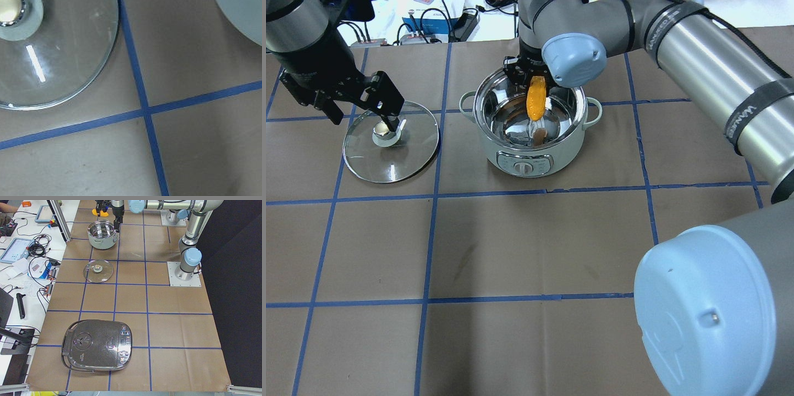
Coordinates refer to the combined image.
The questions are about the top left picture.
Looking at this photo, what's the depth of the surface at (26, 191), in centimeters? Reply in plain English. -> From where the picture was taken, the surface at (26, 191) is about 47.0 cm away.
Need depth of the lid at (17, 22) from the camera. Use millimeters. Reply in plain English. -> From where the picture was taken, the lid at (17, 22) is about 396 mm away.
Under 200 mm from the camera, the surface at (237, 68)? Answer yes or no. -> No
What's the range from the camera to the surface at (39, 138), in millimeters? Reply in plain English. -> Looking through the camera, the surface at (39, 138) is about 464 mm away.
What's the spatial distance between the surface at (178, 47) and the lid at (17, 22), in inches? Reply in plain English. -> The straight-line distance between the surface at (178, 47) and the lid at (17, 22) is 7.5 in.
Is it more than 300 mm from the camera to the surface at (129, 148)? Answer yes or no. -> Yes
